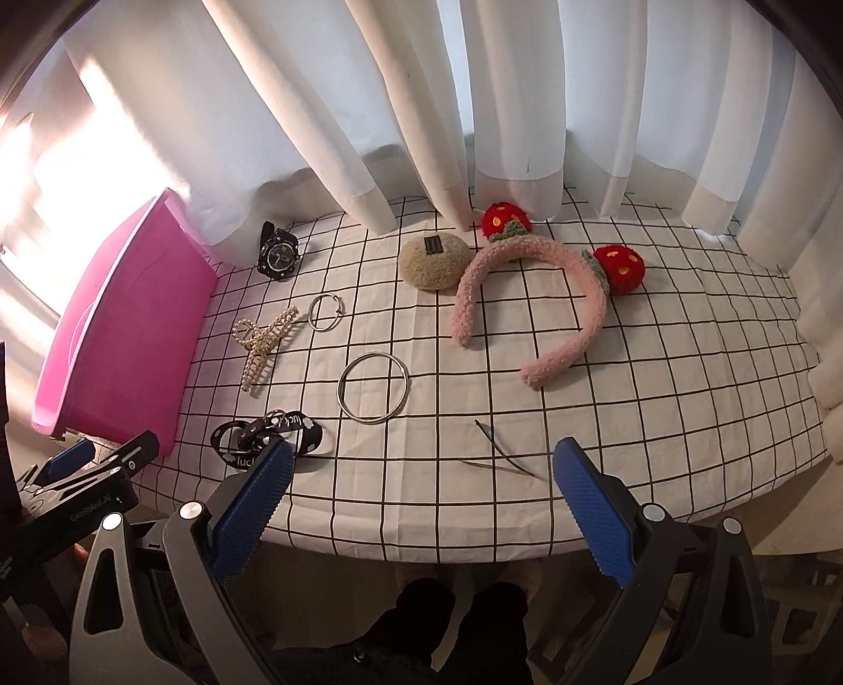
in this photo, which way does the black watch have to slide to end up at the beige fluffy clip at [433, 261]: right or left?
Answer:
Right
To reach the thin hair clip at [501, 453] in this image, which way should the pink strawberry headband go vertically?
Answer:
Down
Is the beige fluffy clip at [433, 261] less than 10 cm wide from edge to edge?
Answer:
Yes
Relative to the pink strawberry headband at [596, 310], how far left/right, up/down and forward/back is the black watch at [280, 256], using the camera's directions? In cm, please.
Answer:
Left 34.8 cm, then up 9.1 cm, then forward 11.9 cm
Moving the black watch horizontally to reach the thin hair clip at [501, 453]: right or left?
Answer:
Right
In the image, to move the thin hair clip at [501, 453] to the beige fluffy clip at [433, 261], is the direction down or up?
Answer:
Up
